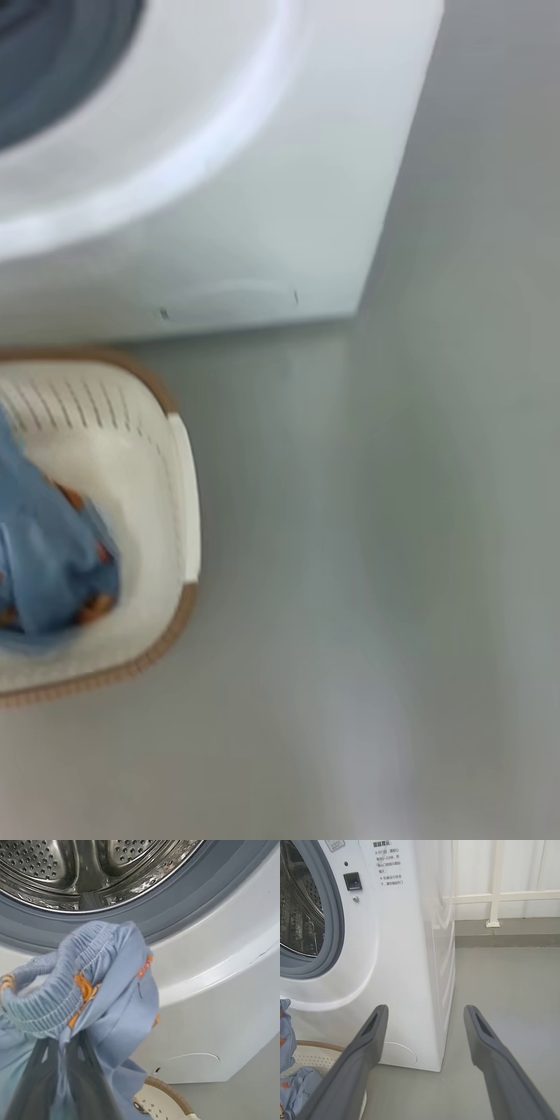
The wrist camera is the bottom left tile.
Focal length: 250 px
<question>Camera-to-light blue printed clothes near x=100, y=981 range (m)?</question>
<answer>0.102 m.</answer>
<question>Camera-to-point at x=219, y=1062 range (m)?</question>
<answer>0.419 m.</answer>
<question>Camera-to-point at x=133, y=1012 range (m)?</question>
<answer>0.107 m.</answer>
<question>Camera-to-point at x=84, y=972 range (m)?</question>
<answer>0.099 m.</answer>
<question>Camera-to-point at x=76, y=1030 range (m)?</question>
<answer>0.088 m.</answer>
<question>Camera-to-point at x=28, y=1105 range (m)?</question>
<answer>0.057 m.</answer>
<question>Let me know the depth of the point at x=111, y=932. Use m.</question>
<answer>0.107 m.</answer>
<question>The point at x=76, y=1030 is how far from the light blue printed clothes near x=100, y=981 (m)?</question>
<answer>0.024 m.</answer>
